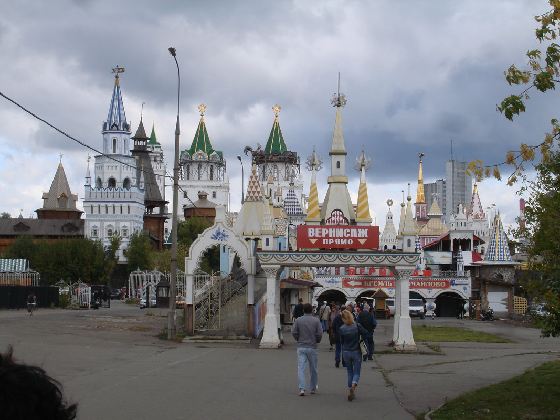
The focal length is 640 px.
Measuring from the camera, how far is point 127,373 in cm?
1323

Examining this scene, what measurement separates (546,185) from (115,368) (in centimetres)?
955

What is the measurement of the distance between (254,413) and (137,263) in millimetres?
64929

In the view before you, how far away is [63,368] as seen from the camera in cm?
1351

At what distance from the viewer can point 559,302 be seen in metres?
8.68

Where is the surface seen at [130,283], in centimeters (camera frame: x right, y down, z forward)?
(-1312, 647, 5619)

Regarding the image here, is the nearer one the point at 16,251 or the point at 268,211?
the point at 268,211

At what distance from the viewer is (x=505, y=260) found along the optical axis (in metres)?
56.4

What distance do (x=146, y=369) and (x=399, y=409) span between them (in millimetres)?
6040

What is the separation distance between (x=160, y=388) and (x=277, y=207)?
5060 centimetres

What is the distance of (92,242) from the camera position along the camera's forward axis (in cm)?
6278

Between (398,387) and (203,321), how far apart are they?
10693 mm

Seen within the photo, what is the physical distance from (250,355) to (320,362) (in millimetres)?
2190

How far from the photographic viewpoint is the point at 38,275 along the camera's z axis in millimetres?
43062

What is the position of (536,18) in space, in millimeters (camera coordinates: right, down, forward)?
(3821, -2848, 9539)

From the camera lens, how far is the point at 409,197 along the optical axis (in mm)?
21734

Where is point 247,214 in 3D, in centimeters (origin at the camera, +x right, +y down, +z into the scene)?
(-163, 25, 3206)

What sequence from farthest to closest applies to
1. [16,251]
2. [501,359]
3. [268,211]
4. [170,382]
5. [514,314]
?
[16,251] → [514,314] → [268,211] → [501,359] → [170,382]

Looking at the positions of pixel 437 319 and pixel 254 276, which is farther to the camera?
pixel 437 319

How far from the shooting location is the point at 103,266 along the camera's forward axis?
203ft

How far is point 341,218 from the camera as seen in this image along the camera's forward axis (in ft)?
81.4

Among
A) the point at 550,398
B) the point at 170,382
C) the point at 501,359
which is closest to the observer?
the point at 550,398

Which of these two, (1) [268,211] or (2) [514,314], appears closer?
(1) [268,211]
